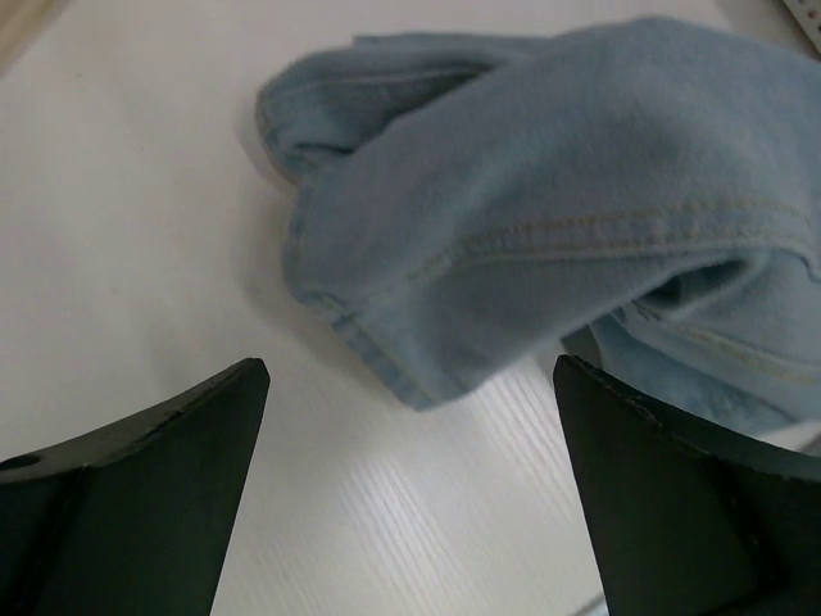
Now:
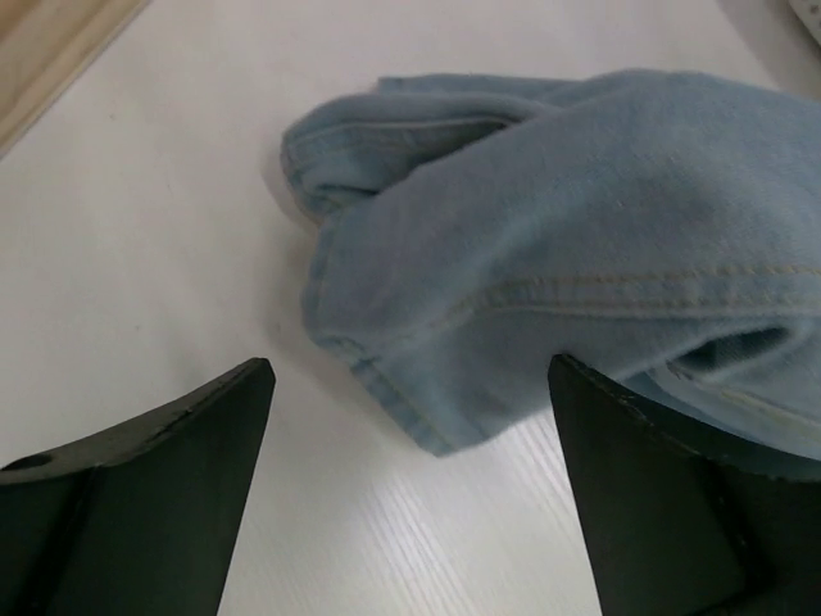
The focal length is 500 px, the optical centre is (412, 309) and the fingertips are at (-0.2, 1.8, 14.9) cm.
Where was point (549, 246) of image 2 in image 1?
[522, 193]
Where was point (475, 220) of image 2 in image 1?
[451, 170]
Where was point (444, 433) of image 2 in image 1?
[425, 387]
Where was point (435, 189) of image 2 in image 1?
[411, 141]
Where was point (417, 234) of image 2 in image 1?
[394, 187]
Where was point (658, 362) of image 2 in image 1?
[626, 300]
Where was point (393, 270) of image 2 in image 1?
[371, 224]
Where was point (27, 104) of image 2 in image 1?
out of view
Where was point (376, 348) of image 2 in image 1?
[357, 303]
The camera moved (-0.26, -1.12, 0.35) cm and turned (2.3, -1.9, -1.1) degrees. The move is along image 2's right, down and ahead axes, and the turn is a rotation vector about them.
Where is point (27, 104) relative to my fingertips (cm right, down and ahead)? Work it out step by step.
Match in image 1: out of view, so can't triangulate
Estimated depth ≈ 24.5 cm
Right of the camera ≈ -19.1 cm
Down from the camera ≈ -10.2 cm
Offset = (right, down, depth) - fingertips = (-19.1, -10.2, 24.5) - (-0.2, 1.8, 14.9) = (-18.9, -12.0, 9.6) cm
Would the fingertips close on that exact spot? no
